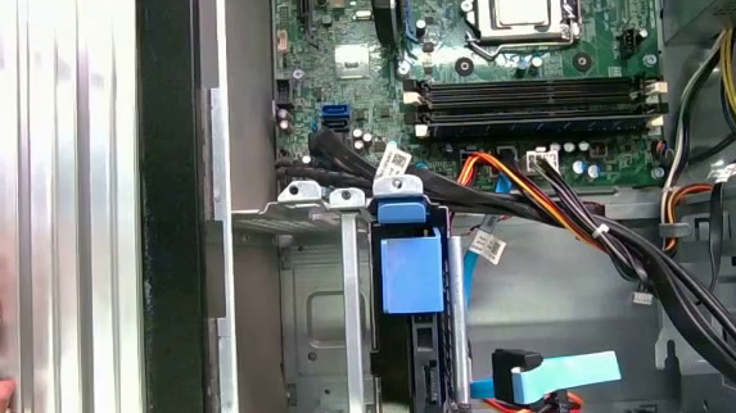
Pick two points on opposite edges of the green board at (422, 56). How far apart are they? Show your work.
Actual span ≈ 24.2 cm
Endpoints: (276, 56), (658, 56)
Span in the image = 658 - 276 = 382 px
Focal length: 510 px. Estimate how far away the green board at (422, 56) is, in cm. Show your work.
Distance from the camera = focal length * actual span / span in the image = 510 * 24.2 / 382 = 32.3 cm
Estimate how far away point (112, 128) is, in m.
0.339
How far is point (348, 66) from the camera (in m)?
0.320
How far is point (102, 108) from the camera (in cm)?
33.9
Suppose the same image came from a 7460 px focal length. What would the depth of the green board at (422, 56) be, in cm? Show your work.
Distance from the camera = focal length * actual span / span in the image = 7460 * 24.2 / 382 = 472.6 cm
